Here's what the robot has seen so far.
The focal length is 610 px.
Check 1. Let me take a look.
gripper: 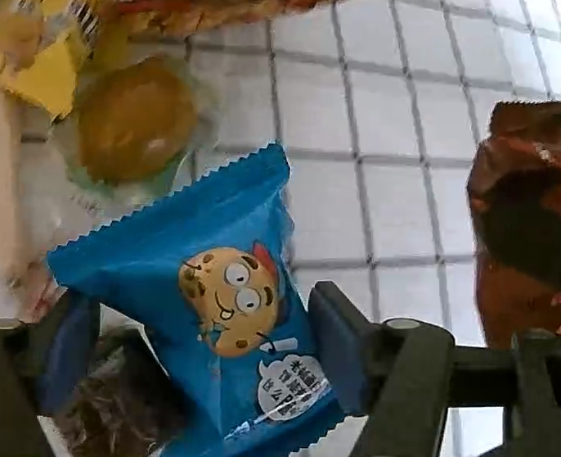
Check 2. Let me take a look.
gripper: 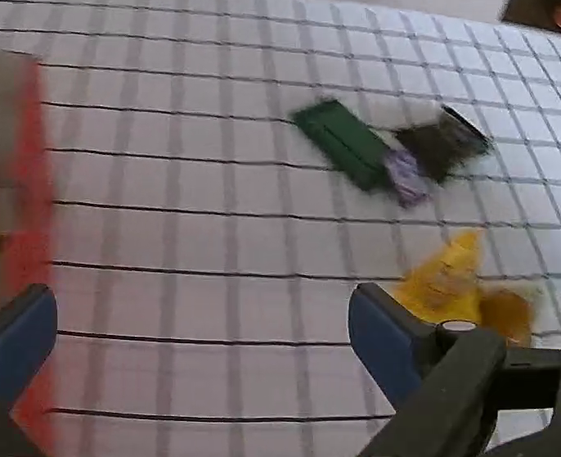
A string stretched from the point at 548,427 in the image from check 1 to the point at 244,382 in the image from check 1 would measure 7.7 cm.
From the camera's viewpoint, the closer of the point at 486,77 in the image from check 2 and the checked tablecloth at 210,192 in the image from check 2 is the checked tablecloth at 210,192 in the image from check 2.
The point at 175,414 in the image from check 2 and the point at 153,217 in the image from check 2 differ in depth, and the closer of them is the point at 175,414 in the image from check 2.
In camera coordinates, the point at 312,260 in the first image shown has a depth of 24.5 cm.
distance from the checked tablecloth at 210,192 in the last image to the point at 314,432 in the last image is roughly 17.3 cm
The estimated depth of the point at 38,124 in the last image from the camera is 29.4 cm.
